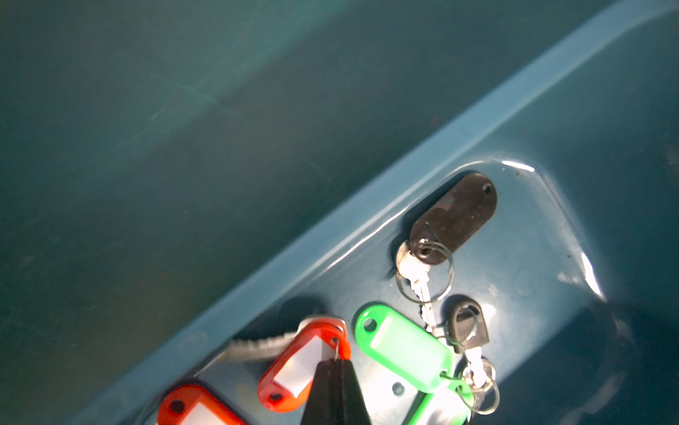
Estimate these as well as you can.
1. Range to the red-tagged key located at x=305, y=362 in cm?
10.3 centimetres
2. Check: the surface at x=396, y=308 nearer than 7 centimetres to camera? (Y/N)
N
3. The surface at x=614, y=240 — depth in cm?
10.7 centimetres
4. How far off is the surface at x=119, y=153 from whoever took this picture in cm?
9.4 centimetres
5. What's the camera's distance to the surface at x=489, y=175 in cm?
10.9 centimetres
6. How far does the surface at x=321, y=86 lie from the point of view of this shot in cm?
10.1 centimetres
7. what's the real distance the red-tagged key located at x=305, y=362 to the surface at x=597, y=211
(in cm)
14.5 centimetres
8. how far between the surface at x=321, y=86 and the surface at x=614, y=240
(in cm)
14.5 centimetres
